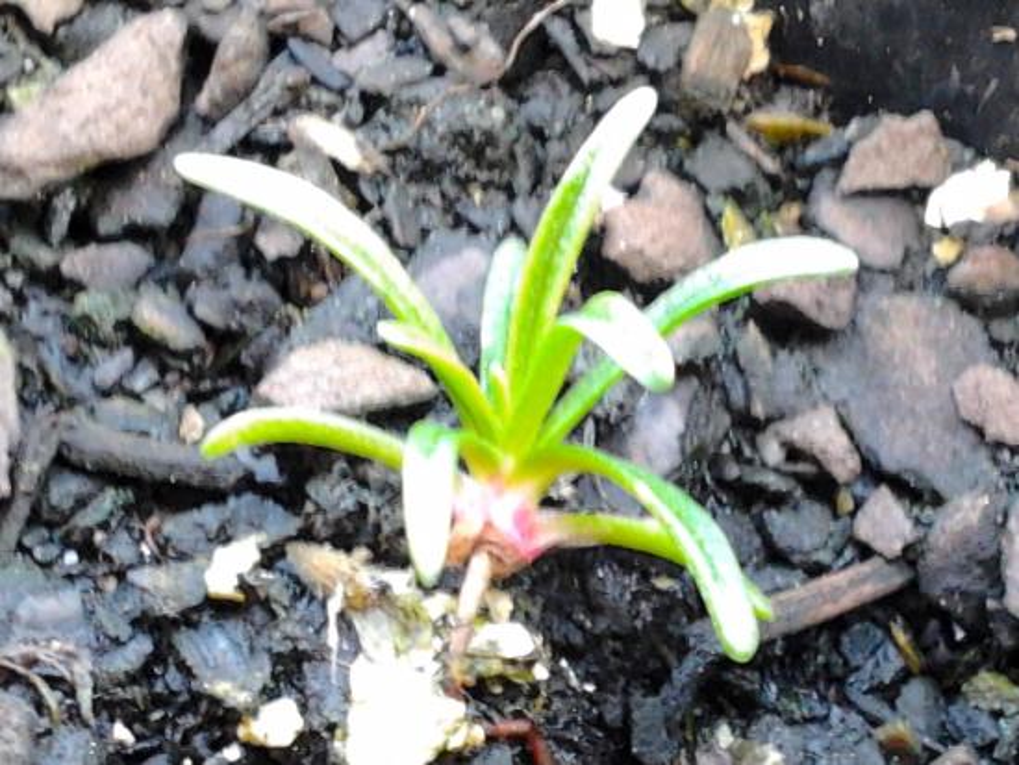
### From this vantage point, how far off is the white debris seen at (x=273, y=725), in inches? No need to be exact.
Close to 7 inches.

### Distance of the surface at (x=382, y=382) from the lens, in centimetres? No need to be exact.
Approximately 19 centimetres.

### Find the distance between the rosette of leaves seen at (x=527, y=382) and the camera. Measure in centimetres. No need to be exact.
Looks like 18 centimetres.

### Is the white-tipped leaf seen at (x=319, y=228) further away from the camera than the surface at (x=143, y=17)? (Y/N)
N

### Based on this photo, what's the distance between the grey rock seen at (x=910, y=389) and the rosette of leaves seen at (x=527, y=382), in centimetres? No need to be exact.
It comes to 4 centimetres.

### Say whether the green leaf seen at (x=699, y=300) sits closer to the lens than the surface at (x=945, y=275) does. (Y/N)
Y

